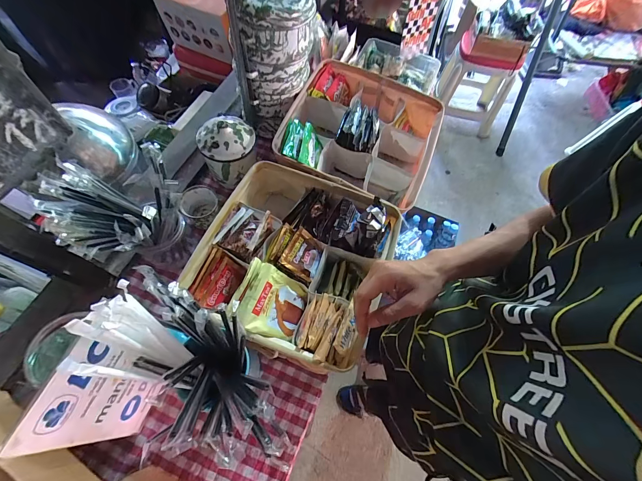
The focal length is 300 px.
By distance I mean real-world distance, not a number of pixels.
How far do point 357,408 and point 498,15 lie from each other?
2.020m

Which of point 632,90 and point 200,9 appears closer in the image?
point 200,9

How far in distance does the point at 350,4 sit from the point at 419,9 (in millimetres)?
215

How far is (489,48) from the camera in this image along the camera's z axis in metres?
1.588

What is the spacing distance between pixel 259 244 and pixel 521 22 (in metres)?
1.932

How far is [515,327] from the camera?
11.39 inches

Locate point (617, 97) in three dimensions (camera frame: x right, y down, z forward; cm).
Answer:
(197.4, -95.5, 197.9)

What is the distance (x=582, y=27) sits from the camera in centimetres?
190.0

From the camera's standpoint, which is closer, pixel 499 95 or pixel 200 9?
pixel 200 9

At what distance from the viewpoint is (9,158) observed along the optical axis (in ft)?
0.964

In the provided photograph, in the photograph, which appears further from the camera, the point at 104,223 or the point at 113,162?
the point at 113,162

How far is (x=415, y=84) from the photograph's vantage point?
74.5 cm

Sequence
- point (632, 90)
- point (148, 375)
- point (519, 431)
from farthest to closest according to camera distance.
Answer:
1. point (632, 90)
2. point (148, 375)
3. point (519, 431)

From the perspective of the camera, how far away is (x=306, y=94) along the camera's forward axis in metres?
0.622

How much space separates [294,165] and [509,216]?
5.472 ft

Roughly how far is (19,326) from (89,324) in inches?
12.78

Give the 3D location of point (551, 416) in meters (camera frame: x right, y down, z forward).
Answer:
(0.177, 0.135, 0.227)

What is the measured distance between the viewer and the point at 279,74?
20.99 inches

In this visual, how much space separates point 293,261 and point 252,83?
13.35 inches

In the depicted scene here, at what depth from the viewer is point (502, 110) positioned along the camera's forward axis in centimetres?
194.6

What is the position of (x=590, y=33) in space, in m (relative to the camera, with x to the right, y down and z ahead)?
(1.679, -1.291, 1.848)

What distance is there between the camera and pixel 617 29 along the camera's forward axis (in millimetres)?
1885

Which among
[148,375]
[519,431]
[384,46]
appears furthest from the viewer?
[384,46]
